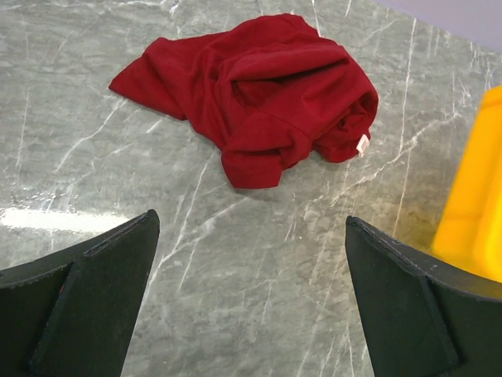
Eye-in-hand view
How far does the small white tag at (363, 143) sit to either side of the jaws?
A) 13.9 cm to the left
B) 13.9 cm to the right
B
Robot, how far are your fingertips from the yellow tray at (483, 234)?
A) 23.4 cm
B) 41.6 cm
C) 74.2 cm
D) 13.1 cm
A
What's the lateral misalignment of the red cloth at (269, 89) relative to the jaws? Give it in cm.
0.9 cm to the right
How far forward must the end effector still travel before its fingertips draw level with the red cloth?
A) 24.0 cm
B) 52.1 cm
A
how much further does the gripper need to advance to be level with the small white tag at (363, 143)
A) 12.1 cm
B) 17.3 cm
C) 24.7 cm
C
